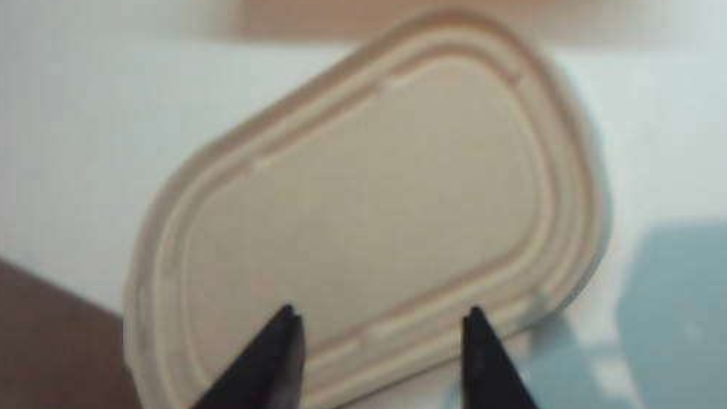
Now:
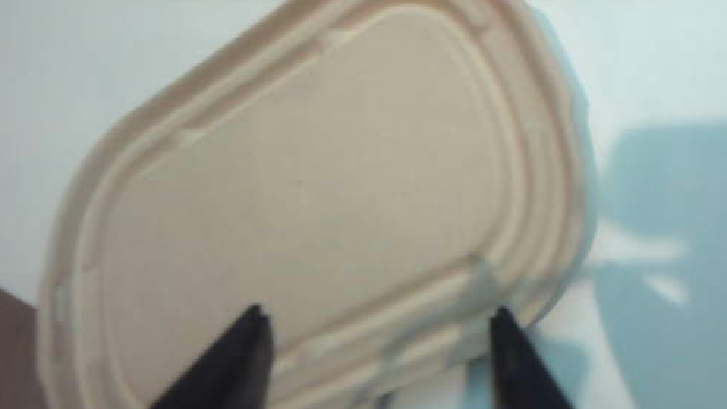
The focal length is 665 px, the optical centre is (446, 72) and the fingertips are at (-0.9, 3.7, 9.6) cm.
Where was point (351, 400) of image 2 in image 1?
[405, 374]
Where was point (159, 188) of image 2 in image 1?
[233, 205]
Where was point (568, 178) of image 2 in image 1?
[588, 196]
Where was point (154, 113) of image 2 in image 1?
[229, 143]
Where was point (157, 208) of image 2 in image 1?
[231, 222]
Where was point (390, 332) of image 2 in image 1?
[442, 317]
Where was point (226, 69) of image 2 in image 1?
[296, 107]
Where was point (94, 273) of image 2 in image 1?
[173, 277]
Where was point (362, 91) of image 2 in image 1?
[414, 127]
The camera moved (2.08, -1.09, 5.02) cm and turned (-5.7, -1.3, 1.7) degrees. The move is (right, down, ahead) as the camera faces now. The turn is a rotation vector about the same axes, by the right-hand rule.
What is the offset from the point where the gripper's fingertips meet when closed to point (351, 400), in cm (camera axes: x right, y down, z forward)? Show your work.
Match in image 1: (405, 374)
Lens distortion: small
With the camera's turn undone = (405, 374) rotated by (5.7, 1.3, -1.7) degrees = (429, 298)
Shift in y = 298 - 400 = -102 px
Pixels from centre = 298 - 72 = 226 px
Depth = (focal length · move down - pixels from centre · move ahead) / shift = (665 · (-1.09) - 226 · 5.02) / (-102) = (-724.85 - 1134.52) / (-102) = -1859.37 / (-102) = 18.2 cm
Right of the camera = (x - centre x) · depth / focal length = (351 - 446) · 18.2 / 665 = -2.6 cm
Down from the camera = (y - centre y) · depth / focal length = (400 - 72) · 18.2 / 665 = 9.0 cm
Offset = (right, down, depth) - fingertips = (-2.6, 9.0, 18.2) - (-0.9, 3.7, 9.6) = (-1.7, 5.3, 8.6) cm
Would closing now pinch that exact spot? no
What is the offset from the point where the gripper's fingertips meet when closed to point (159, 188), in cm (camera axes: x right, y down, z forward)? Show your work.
Match in image 1: (233, 205)
Lens distortion: small
With the camera's turn undone = (233, 205) rotated by (5.7, 1.3, -1.7) degrees = (256, 143)
Shift in x = 256 - 159 = 97 px
Pixels from centre = 256 - 446 = -190 px
Depth = (focal length · move right - pixels from centre · move ahead) / shift = (665 · 2.08 - (-190) · 5.02) / 97 = (1383.2 - (-953.8)) / 97 = 2337 / 97 = 24.1 cm
Right of the camera = (x - centre x) · depth / focal length = (159 - 446) · 24.1 / 665 = -10.4 cm
Down from the camera = (y - centre y) · depth / focal length = (188 - 72) · 24.1 / 665 = 4.2 cm
Offset = (right, down, depth) - fingertips = (-10.4, 4.2, 24.1) - (-0.9, 3.7, 9.6) = (-9.5, 0.5, 14.5) cm
Would closing now pinch that exact spot? no
